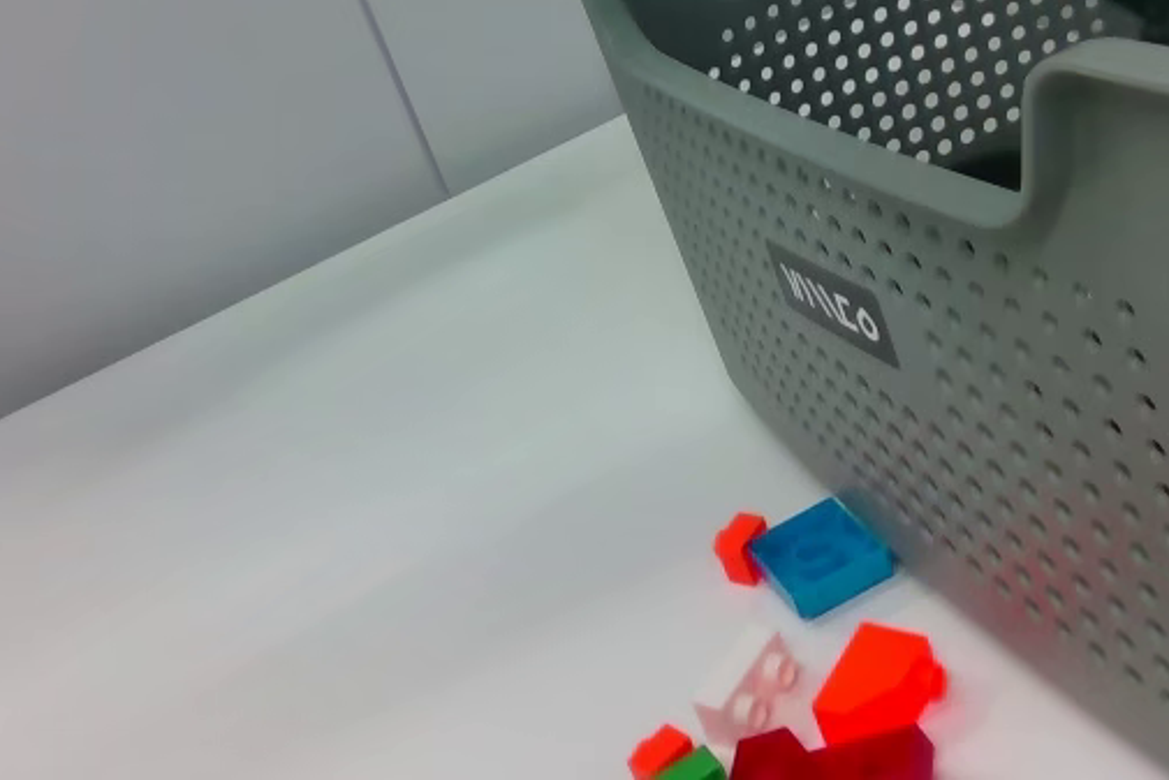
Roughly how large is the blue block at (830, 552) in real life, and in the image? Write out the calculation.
True span ≈ 3.4 cm
Opposite edges: (774, 584), (869, 531)
Apparent span = sqrt((869 - 774)^2 + (584 - 531)^2) = 109 px
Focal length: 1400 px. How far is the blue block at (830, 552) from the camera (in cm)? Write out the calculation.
Distance = focal length * true span / apparent span = 1400 * 3.4 / 109 = 43.7 cm
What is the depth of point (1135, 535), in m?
0.278
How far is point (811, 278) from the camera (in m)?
0.364
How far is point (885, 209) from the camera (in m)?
0.302
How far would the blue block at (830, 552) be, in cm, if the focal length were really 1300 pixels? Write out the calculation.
Distance = focal length * true span / apparent span = 1300 * 3.4 / 109 = 40.6 cm
